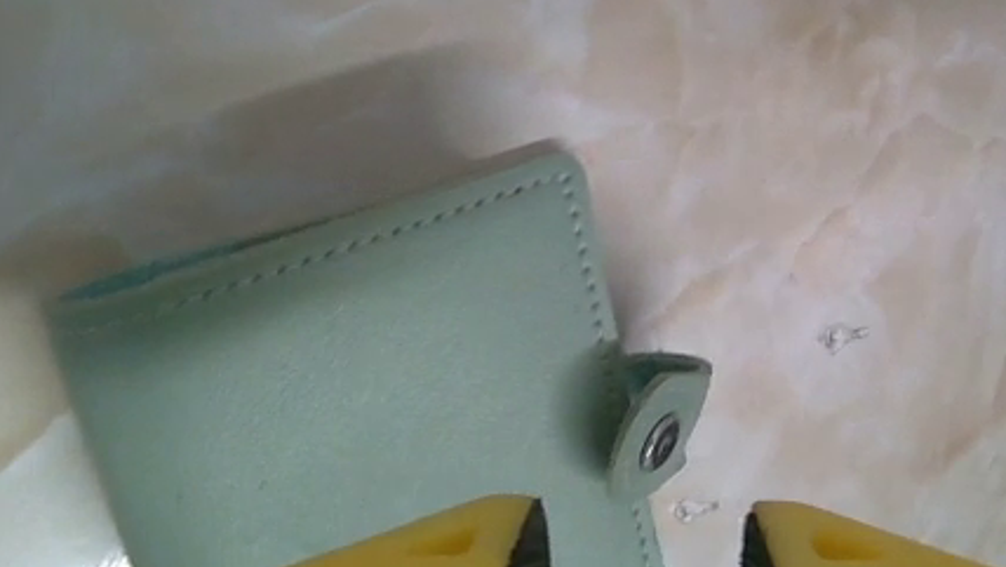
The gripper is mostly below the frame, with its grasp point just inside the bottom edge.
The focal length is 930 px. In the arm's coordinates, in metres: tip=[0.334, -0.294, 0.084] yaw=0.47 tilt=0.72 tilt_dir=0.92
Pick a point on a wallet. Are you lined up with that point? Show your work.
Wallet: at (311, 387)
Going straight down, the gripper lands at: (435, 402)
Offset right in the picture ≈ -0.017 m
Offset up in the picture ≈ 0.005 m
Picture right, in the arm's axes = (cos(yaw), sin(yaw)) = (cos(0.47), sin(0.47)) = (0.892, 0.453)
Picture up, in the arm's axes = (-sin(yaw), cos(yaw)) = (-0.453, 0.892)
Move = offset right · picture right + offset up · picture up = -0.017 · (0.892, 0.453) + 0.005 · (-0.453, 0.892) = (-0.017, -0.003) m
Target = tip + move = (0.334, -0.294) + (-0.017, -0.003) = (0.317, -0.297) m
Distance to move = √((-0.017)² + (-0.003)²) = 0.017 m
Lined up (within 0.02 m)? 0.017 < 0.02, so yes
